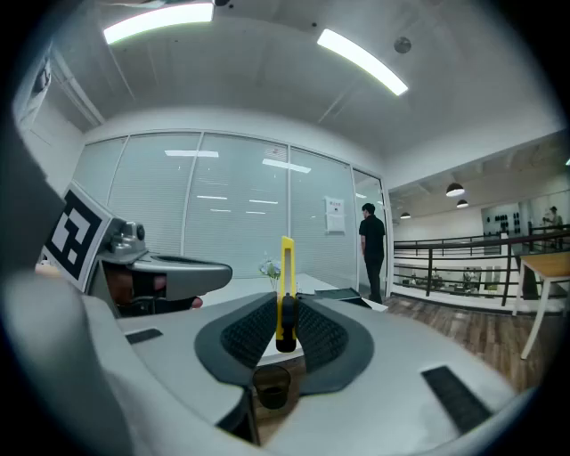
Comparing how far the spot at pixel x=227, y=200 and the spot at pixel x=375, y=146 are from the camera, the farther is the spot at pixel x=375, y=146.
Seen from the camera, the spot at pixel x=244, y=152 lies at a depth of 1.46 m.
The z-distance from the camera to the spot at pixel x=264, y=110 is 1.63 m.
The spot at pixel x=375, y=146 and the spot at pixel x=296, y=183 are 2.42 m apart.
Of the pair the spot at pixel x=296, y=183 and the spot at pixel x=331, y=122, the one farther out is the spot at pixel x=331, y=122.
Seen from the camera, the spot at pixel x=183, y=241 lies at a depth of 1.14 m.
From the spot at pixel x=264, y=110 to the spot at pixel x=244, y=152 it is 0.86 m.
